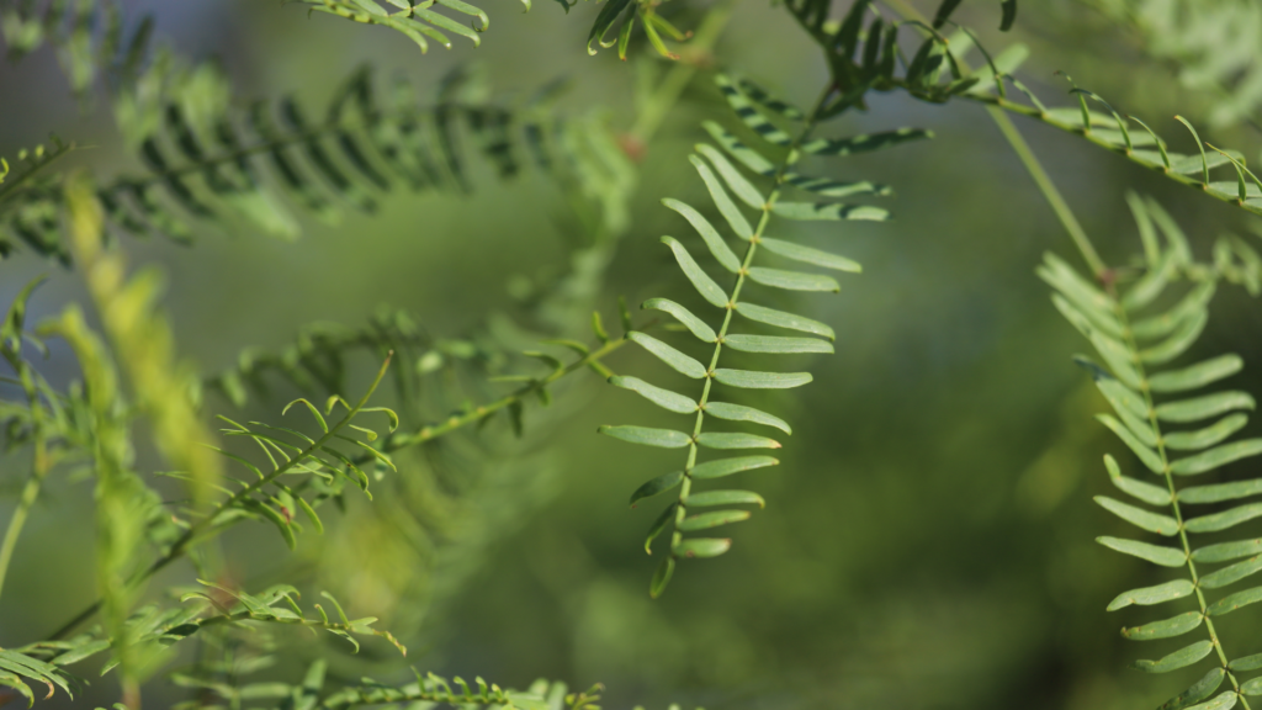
Camera-to-light green leaf located at <830, 211> range? Roughly is fine.
16 centimetres

Between the drooping frond located at <743, 306> and the light green leaf located at <830, 211>, who has larger size in reality?
the drooping frond

Along its longest axis, how long is the narrow green leaflet located at <863, 142>? Roughly is fine.
2 centimetres

